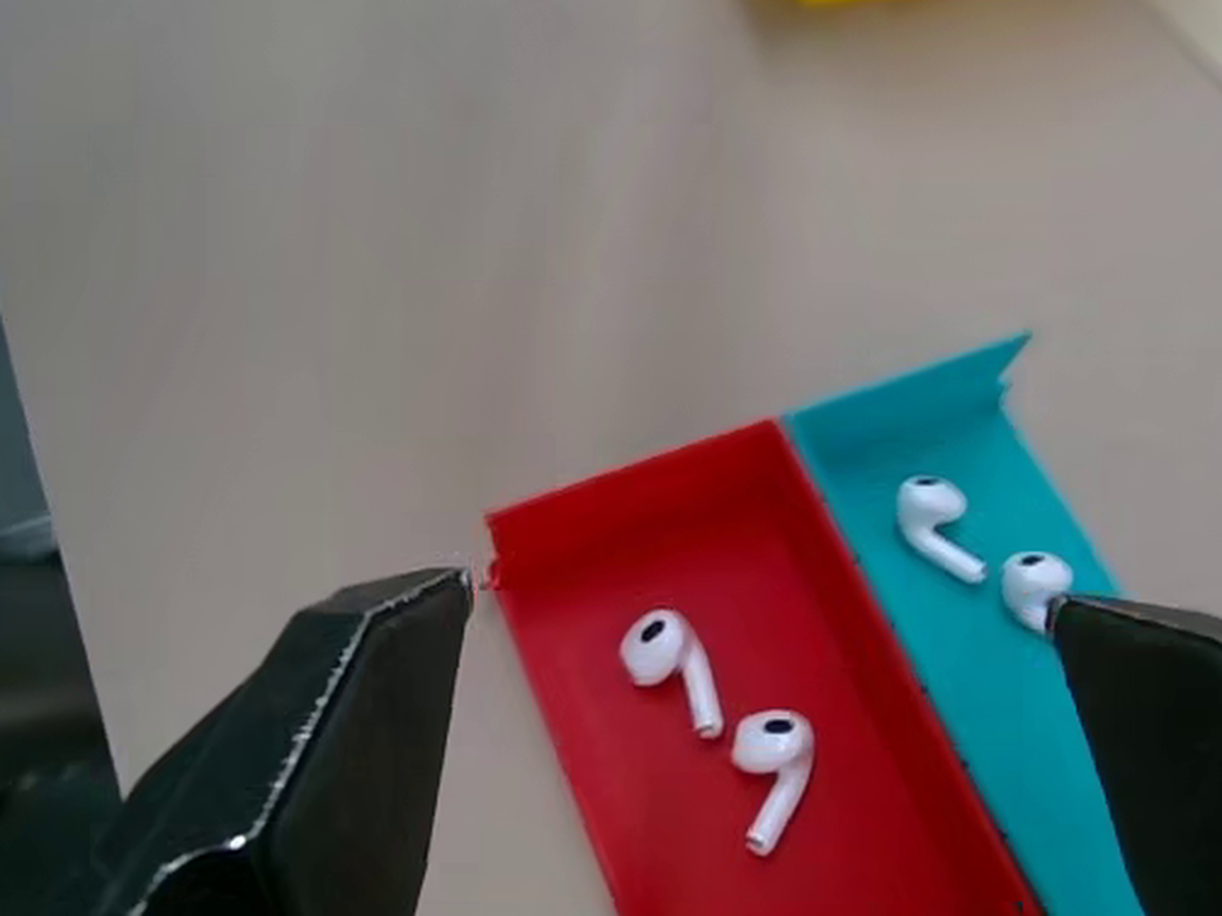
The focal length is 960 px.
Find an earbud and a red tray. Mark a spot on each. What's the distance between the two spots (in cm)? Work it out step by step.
Earbud: pixel (659, 647), depth ~ 22.1 cm
Red tray: pixel (892, 902), depth ~ 20.8 cm
Offset across the image ~ 7.5 cm
Depth offset = 22.1 - 20.8 = 1.3 cm
Straight-line distance = sqrt(offset across the image**2 + depth offset**2) = sqrt(7.5**2 + 1.3**2) = 7.6 cm
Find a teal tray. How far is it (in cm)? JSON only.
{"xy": [924, 598], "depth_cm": 24.1}
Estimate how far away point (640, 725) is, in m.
0.221
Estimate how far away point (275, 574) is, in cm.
23.0
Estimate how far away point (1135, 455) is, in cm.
26.4
